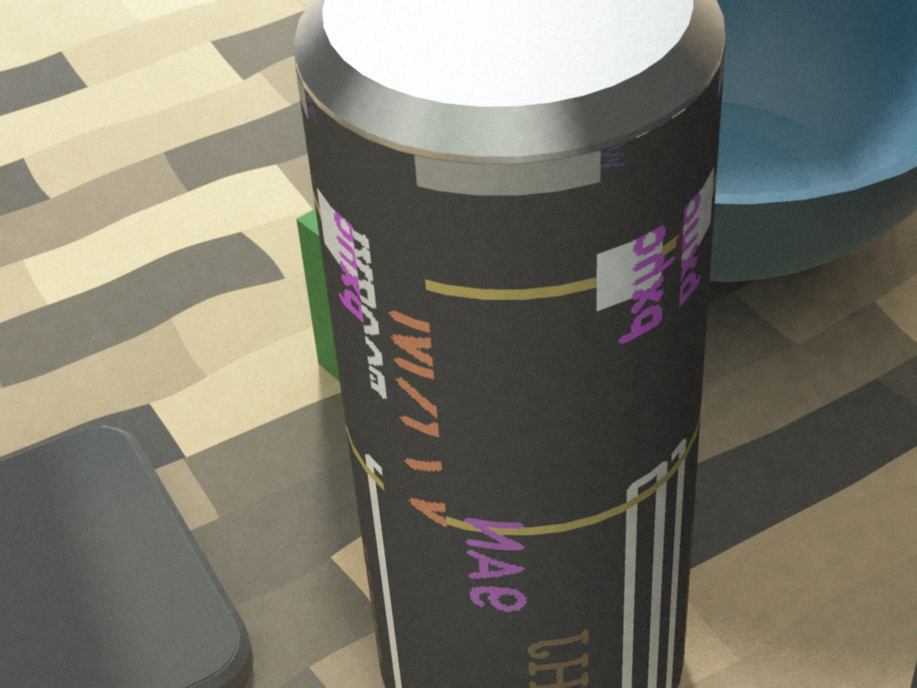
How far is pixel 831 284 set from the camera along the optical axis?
0.361 metres

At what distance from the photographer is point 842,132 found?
389 millimetres

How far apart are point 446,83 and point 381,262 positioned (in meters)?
0.025

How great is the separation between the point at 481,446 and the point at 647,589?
4.5 centimetres

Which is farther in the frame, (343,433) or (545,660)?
(343,433)

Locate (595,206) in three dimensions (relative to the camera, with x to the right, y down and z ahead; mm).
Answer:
(16, -16, 190)

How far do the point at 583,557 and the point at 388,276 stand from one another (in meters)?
0.055

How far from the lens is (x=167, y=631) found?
290 millimetres

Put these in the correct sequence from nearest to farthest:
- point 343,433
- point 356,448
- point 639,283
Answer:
point 639,283
point 356,448
point 343,433

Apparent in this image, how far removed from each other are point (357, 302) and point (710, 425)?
0.138 metres

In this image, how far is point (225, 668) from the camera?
0.284 m

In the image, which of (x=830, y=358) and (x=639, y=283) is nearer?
(x=639, y=283)

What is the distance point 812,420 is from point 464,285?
153 millimetres

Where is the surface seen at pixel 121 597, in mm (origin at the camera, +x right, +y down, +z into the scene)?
(-61, 46, 296)

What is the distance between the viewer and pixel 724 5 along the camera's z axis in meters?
0.406

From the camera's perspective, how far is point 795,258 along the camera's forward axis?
329 millimetres

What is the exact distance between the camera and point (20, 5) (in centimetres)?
46.6

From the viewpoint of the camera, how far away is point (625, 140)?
186 mm

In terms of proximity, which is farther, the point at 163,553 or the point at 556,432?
the point at 163,553

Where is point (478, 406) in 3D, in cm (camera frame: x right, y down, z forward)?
(0.3, 0.8, 21.1)

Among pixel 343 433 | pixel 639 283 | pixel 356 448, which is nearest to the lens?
pixel 639 283

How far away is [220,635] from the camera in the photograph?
0.289 metres

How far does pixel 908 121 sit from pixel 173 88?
18.7 centimetres
